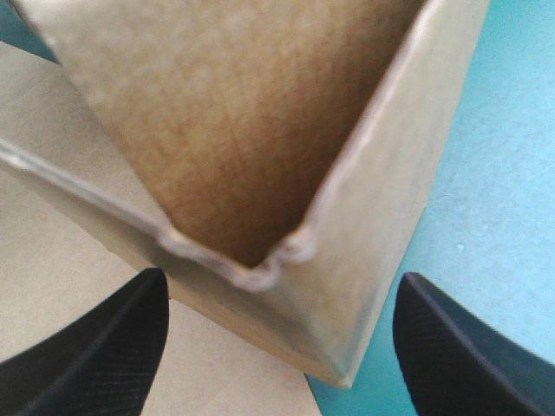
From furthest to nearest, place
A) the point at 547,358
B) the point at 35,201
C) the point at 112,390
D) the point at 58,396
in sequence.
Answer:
the point at 35,201 → the point at 547,358 → the point at 112,390 → the point at 58,396

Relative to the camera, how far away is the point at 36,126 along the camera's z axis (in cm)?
33.0

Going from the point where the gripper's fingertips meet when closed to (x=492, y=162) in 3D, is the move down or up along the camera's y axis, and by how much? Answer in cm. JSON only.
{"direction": "up", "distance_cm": 4.6}

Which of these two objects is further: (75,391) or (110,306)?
(110,306)

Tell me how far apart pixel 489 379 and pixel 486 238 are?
0.162 metres

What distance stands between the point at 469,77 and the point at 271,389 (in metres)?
0.204

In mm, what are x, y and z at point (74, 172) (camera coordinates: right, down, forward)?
(-142, -11, 304)

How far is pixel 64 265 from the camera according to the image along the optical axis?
27.4cm

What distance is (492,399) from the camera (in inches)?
2.78

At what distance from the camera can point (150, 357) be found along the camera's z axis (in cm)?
10.8

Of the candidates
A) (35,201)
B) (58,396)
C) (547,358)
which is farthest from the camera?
(35,201)

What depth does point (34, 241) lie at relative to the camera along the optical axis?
287 mm

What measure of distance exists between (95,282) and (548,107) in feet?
0.917

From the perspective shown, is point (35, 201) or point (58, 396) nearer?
point (58, 396)

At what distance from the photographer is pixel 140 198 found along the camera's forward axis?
284mm

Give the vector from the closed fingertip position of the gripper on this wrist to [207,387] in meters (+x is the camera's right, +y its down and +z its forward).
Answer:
(-0.036, 0.068, 0.093)

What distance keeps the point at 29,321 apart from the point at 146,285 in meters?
0.207

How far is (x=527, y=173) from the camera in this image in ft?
0.737

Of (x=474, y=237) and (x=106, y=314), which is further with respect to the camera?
(x=474, y=237)

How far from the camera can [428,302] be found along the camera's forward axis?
0.099 m

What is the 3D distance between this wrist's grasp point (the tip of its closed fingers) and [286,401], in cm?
10.9

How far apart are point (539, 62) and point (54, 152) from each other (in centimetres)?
32.4

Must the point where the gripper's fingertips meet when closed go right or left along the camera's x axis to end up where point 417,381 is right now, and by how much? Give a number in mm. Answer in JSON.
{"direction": "right", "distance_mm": 33}

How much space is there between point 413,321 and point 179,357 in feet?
0.511

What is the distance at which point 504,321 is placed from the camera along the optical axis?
0.201 metres

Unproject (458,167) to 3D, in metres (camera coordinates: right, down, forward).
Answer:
(0.099, -0.011, 0.235)

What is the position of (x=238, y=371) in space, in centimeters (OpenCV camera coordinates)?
(-1.9, 9.2, 21.6)
